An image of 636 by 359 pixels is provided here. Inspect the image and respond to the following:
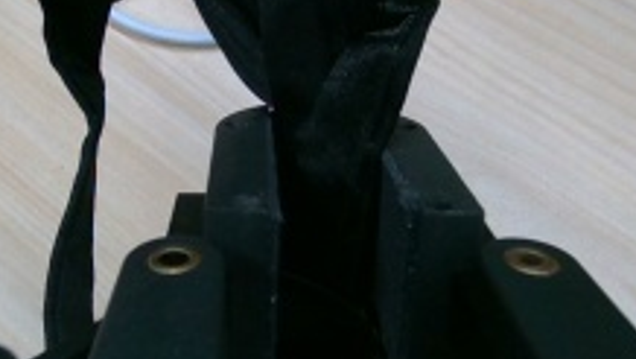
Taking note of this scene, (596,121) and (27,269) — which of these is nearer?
(27,269)

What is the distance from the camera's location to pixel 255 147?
8.9 centimetres

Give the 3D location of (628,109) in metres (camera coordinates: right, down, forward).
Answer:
(0.126, -0.029, 0.269)

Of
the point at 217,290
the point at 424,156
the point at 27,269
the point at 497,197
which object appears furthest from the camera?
the point at 497,197

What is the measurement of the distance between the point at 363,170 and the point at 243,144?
1.7 centimetres

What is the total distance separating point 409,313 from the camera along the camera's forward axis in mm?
81

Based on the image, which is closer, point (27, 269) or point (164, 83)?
point (27, 269)

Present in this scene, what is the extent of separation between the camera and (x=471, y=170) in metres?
0.26

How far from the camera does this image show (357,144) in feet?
0.29

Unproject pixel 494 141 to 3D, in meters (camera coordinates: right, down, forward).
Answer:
(0.070, -0.016, 0.260)

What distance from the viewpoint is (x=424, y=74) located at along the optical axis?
0.875ft

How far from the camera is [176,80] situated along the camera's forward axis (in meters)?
0.26

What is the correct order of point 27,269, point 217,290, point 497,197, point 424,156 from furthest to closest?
point 497,197 > point 27,269 > point 424,156 > point 217,290

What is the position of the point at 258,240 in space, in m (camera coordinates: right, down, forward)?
(-0.007, 0.007, 0.076)

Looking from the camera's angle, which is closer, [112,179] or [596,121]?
[112,179]

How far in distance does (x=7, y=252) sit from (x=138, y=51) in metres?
0.10

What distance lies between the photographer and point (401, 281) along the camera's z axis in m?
0.08

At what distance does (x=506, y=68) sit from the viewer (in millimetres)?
271

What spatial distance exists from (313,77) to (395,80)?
1.1 cm

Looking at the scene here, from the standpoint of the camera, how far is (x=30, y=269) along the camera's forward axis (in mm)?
227

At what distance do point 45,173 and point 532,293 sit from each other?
0.696ft

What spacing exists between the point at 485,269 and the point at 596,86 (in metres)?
0.23

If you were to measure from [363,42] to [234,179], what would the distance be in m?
0.03
